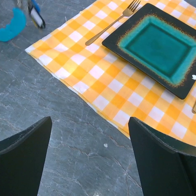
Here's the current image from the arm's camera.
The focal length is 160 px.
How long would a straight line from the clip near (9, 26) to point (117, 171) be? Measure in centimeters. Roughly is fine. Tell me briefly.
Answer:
The clip near (9, 26) and point (117, 171) are 35cm apart.
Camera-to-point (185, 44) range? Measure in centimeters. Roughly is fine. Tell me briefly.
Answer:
Point (185, 44) has a depth from the camera of 40cm.
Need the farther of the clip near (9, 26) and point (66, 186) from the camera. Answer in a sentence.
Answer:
For the clip near (9, 26) versus point (66, 186), the deeper object is the clip near (9, 26).
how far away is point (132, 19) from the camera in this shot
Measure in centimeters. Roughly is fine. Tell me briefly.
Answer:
The picture puts point (132, 19) at a depth of 40cm.
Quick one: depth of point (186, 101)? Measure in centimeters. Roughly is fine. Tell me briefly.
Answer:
Point (186, 101) has a depth from the camera of 34cm.
